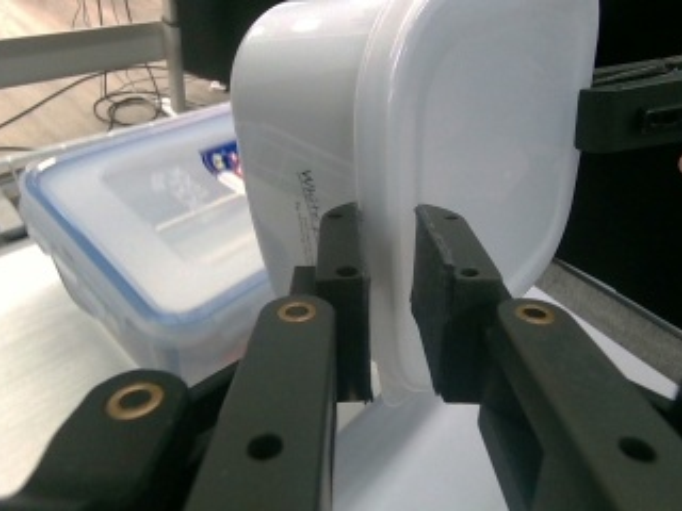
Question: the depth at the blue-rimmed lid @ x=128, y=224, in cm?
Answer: about 19.4 centimetres

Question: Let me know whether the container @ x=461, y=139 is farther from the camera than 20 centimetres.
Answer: nope

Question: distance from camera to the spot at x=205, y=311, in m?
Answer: about 0.170 metres

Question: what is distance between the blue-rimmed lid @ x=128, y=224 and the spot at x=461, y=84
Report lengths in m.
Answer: about 0.142 metres

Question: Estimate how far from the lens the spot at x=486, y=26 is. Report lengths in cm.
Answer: about 14.3 centimetres

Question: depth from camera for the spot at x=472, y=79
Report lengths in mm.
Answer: about 156 millimetres

